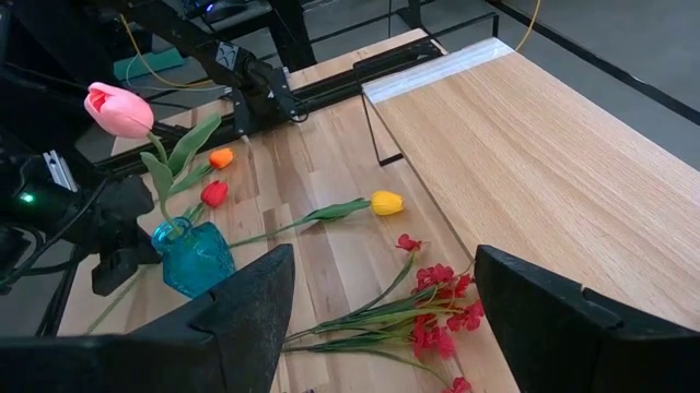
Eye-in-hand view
Q1. To centre the blue vase, which direction would be counterproductive to pan, left or right?
A1. right

Q2. Going to the blue vase and then back again, does the gripper move rightward first, in the camera's view?
A2. no

